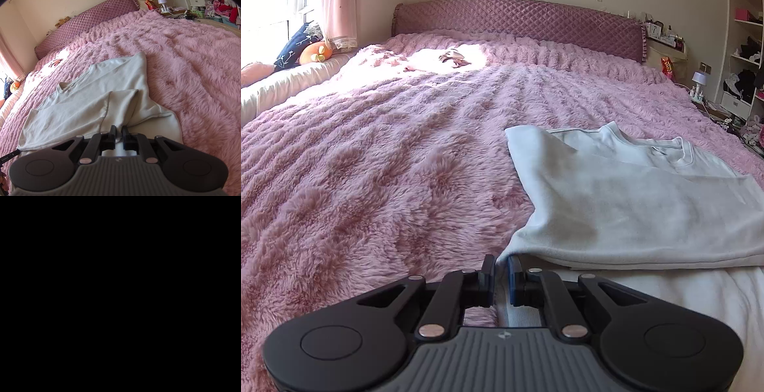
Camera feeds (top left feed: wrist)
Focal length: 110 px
depth check: the folded-in sleeve at (125, 102) beyond the surface at (78, 22)?
A. Yes
B. No
=> B. No
Looking at this photo, what's the depth of the surface at (60, 82)?
A. 54.5 inches
B. 30.9 inches
C. 17.5 inches
D. 10.0 inches
=> C. 17.5 inches
Pick the nearer of the surface at (32, 37) and the surface at (39, 77).
A. the surface at (32, 37)
B. the surface at (39, 77)
=> B. the surface at (39, 77)
Pick the farther one: the surface at (45, 112) or the surface at (179, 16).
A. the surface at (45, 112)
B. the surface at (179, 16)
=> B. the surface at (179, 16)
